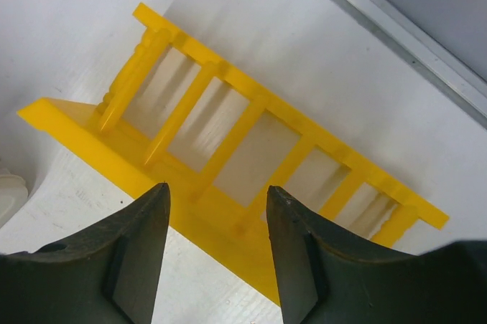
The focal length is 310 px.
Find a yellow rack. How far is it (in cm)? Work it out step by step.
Pixel: (224, 227)
Opposite edges: (184, 234), (280, 99)
Size in the image = sqrt((280 - 184)^2 + (234 - 99)^2) = 166 px
Actual size ≈ 9.5 cm
Depth = focal length * actual size / size in the image = 310 * 9.5 / 166 = 17.7 cm
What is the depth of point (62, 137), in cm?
16.1
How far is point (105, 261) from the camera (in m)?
0.066
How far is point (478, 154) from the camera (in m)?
0.212
